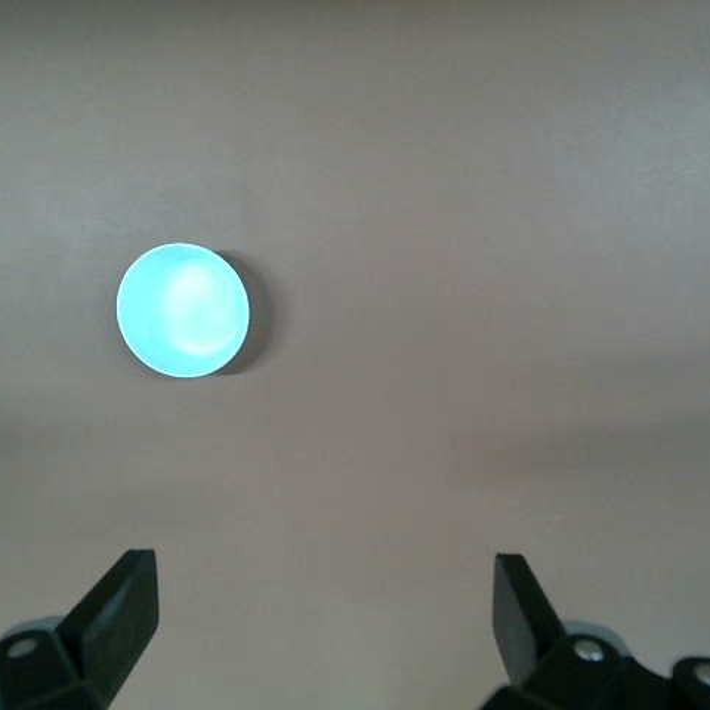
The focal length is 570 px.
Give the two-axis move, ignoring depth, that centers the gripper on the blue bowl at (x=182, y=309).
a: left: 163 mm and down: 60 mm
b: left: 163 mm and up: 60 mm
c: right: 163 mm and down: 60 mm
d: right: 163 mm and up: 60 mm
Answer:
b
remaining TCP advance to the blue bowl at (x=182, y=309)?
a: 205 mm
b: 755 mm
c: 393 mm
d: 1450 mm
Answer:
c
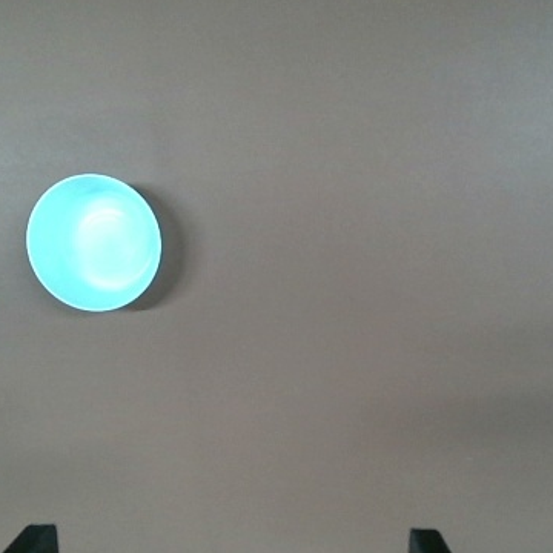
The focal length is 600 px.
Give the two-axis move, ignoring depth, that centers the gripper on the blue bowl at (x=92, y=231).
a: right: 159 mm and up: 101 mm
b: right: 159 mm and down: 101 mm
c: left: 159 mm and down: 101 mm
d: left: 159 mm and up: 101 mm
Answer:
d
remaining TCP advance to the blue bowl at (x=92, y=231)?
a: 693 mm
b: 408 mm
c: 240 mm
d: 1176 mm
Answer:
b
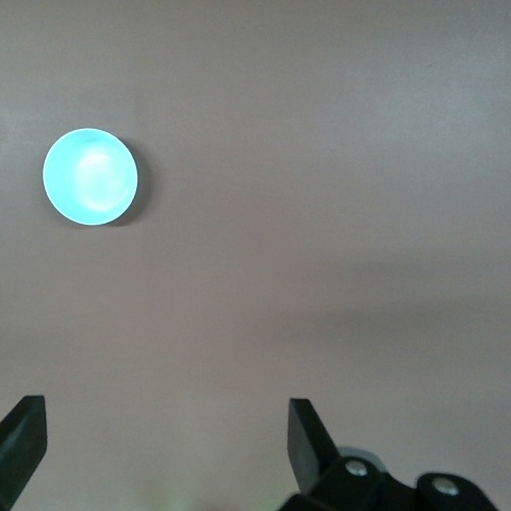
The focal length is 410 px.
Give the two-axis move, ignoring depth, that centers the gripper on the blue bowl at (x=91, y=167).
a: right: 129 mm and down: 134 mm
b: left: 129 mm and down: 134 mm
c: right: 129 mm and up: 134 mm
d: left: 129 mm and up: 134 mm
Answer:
d
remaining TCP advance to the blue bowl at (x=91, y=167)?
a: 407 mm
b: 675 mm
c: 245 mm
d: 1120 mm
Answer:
a
